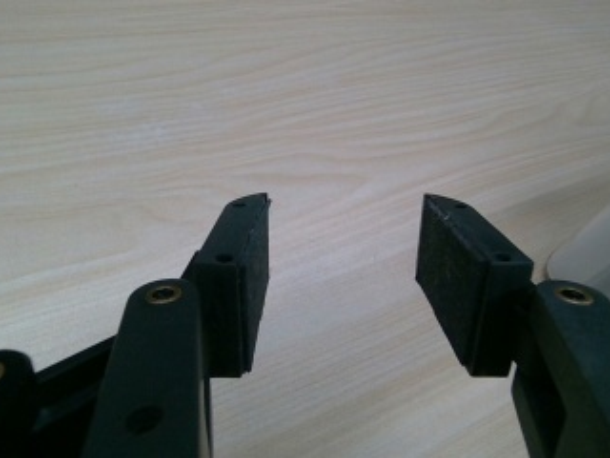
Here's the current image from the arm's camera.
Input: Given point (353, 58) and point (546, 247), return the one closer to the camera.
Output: Point (546, 247)
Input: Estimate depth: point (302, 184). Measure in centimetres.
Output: ~22.8 centimetres
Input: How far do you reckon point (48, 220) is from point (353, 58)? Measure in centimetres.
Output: ~23.4 centimetres
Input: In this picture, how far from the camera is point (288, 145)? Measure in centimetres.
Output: ~24.4 centimetres
